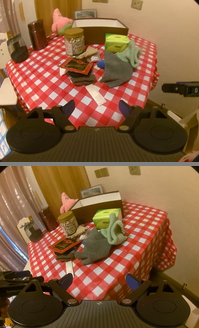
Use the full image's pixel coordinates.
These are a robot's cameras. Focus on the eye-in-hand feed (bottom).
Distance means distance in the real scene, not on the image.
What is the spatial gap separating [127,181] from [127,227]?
0.428 meters

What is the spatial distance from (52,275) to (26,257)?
5.263ft

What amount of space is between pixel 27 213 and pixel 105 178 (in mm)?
1362

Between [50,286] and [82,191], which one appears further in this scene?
[82,191]

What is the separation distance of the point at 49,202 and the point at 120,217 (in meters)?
0.667

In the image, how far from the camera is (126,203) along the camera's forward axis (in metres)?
0.656

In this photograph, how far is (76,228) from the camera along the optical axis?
1.657ft

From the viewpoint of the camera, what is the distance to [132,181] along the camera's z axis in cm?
50.1

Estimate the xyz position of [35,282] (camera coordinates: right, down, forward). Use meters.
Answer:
(-0.062, 0.029, 0.073)

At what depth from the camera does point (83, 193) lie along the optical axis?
75.4 cm

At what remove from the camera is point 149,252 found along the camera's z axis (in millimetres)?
385

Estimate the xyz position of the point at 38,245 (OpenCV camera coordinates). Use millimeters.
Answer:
(-453, -46, 585)

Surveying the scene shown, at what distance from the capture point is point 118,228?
1.150ft

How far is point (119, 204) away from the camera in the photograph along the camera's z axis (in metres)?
0.460

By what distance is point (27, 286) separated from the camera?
0.064 m

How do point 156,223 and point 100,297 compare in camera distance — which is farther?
point 156,223

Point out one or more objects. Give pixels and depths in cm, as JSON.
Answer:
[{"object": "grey cloth", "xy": [95, 244], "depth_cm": 36.9}, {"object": "pink star plush", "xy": [66, 202], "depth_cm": 68.8}, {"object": "open brown box", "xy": [98, 205], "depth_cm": 48.7}, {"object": "mint green cloth", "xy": [115, 232], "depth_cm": 34.7}]

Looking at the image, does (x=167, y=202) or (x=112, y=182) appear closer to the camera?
(x=167, y=202)
